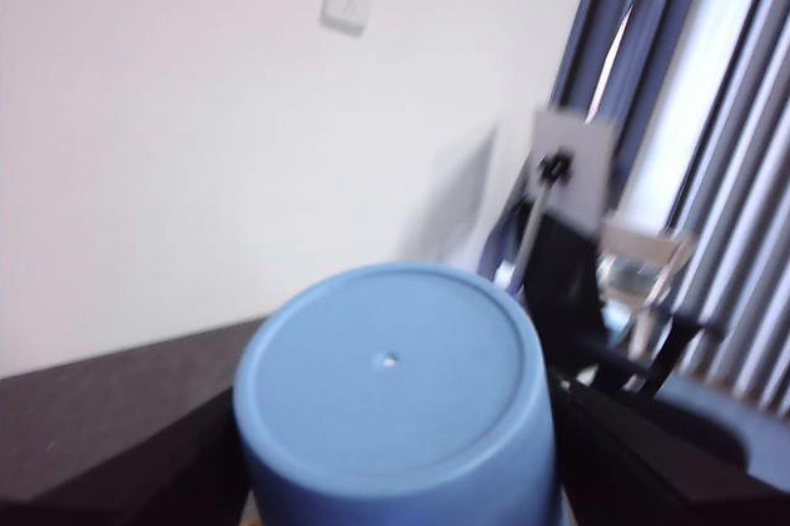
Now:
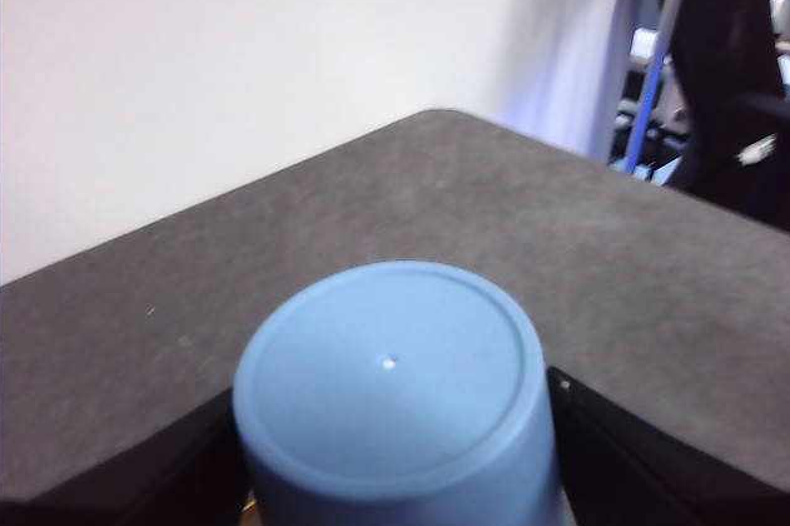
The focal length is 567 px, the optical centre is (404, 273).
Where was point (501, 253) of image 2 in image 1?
hidden
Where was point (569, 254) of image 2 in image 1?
hidden
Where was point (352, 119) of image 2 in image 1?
[264, 300]
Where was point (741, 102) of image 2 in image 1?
[574, 336]
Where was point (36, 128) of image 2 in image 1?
out of view
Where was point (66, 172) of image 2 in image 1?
[5, 308]
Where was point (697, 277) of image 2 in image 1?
hidden
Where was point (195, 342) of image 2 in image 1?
hidden
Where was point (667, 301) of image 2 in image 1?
hidden
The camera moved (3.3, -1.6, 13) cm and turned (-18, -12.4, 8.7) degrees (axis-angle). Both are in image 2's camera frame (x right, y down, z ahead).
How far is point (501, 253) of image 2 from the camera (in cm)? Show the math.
In image 1: hidden, so can't triangulate
Estimated depth ~ 59.8 cm
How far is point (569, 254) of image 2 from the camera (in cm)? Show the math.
In image 1: hidden, so can't triangulate
Estimated depth ~ 59.5 cm
